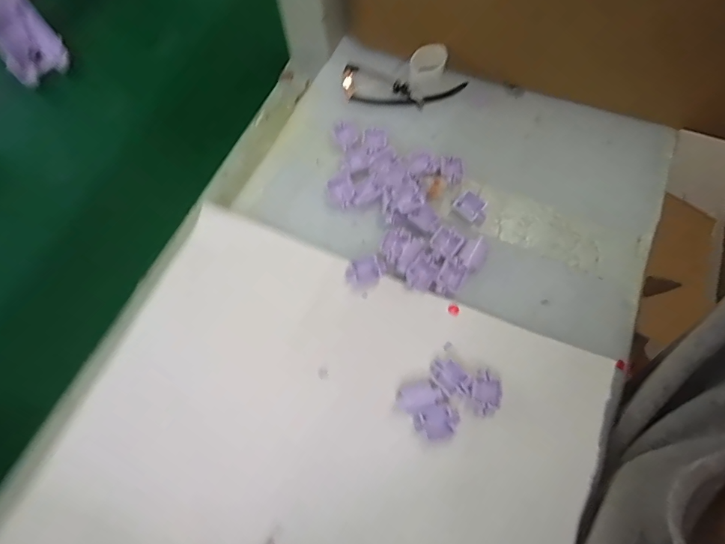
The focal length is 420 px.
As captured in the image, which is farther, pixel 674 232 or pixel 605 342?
pixel 674 232

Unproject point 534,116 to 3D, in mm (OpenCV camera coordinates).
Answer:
(146, -132, 353)

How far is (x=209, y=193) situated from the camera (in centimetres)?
33.2

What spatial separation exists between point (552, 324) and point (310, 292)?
17.8 cm

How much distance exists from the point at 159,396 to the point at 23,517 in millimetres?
100

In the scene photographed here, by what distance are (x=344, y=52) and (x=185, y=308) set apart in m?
0.257

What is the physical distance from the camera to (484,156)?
0.344 metres

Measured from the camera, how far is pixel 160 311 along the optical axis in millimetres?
319

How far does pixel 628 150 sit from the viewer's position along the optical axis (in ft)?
1.129

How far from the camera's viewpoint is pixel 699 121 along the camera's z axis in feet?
1.100

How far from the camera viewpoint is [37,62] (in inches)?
15.32

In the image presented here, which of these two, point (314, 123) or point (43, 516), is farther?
point (314, 123)

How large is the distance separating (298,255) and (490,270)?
144mm

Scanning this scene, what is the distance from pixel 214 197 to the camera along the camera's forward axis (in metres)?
0.333

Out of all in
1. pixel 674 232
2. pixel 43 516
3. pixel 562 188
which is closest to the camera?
pixel 43 516

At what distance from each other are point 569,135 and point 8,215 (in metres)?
0.643

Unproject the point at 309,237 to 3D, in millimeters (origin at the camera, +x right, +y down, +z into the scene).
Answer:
(-40, -26, 314)

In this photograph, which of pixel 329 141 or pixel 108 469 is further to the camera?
pixel 329 141

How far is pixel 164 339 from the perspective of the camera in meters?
0.314

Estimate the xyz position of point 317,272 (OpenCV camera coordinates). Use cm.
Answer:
(-3.4, 0.0, 31.6)

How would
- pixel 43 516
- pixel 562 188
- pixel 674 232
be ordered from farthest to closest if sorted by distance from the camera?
pixel 674 232 > pixel 562 188 > pixel 43 516

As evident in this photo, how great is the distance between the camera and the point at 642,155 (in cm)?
34.3

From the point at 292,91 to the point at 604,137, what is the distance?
274 millimetres
